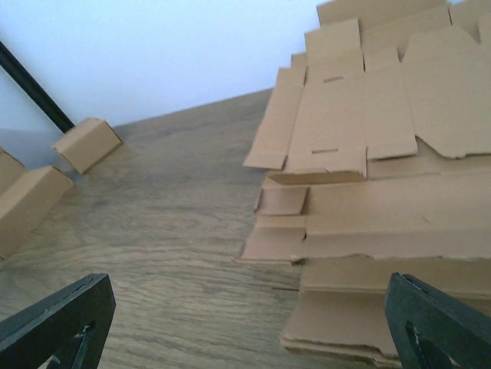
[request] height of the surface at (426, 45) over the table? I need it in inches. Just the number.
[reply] 1
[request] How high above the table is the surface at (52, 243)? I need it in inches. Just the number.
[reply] 0
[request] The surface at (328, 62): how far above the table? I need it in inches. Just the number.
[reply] 1
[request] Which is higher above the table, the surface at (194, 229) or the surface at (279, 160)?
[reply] surface at (279, 160)
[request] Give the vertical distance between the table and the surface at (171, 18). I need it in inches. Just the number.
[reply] 7
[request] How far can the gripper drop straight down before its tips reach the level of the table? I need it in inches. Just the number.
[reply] 6
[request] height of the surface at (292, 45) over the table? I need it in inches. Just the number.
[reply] 2
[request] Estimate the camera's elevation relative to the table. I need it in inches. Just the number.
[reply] 9
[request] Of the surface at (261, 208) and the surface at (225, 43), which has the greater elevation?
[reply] surface at (225, 43)
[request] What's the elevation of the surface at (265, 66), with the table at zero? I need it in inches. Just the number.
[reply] 1
